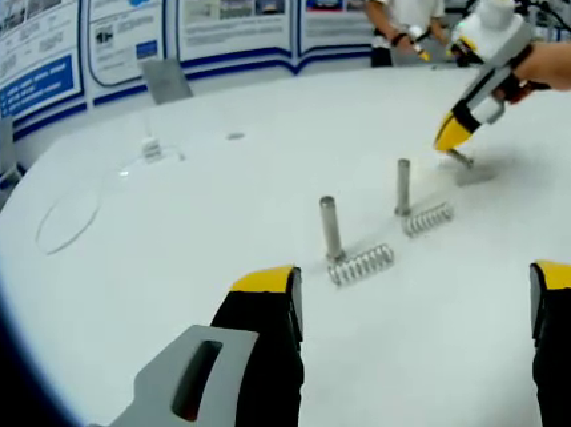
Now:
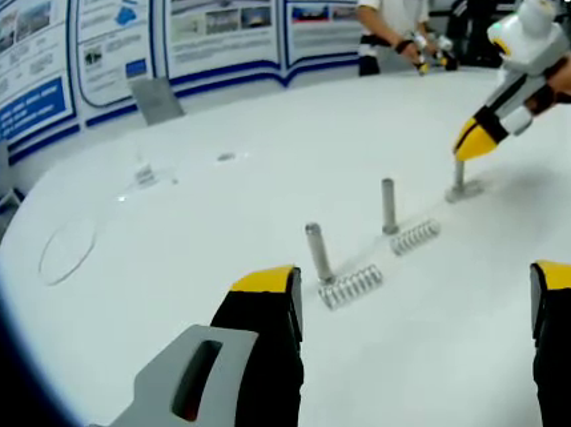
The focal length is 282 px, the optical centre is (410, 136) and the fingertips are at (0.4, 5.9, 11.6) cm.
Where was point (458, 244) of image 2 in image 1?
[471, 228]
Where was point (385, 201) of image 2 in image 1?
[399, 182]
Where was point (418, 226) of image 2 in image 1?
[431, 209]
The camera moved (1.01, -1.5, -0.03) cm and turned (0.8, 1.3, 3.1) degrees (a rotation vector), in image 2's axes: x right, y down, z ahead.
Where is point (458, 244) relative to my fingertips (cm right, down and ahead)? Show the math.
In image 1: (471, 228)
Lens distortion: too large to triangulate
Depth ~ 25.5 cm
Right of the camera ~ 4.6 cm
Down from the camera ~ 10.4 cm
Offset = (right, down, depth) - fingertips = (4.6, 10.4, 25.5) - (0.4, 5.9, 11.6) = (4.2, 4.5, 13.9) cm
Would closing now pinch that exact spot? no
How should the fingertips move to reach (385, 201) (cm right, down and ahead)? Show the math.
In image 1: (399, 182)
Lens distortion: too large to triangulate
Depth ~ 25.8 cm
Right of the camera ~ -2.4 cm
Down from the camera ~ 6.1 cm
Offset = (right, down, depth) - fingertips = (-2.4, 6.1, 25.8) - (0.4, 5.9, 11.6) = (-2.8, 0.2, 14.2) cm
Would closing now pinch that exact spot? no
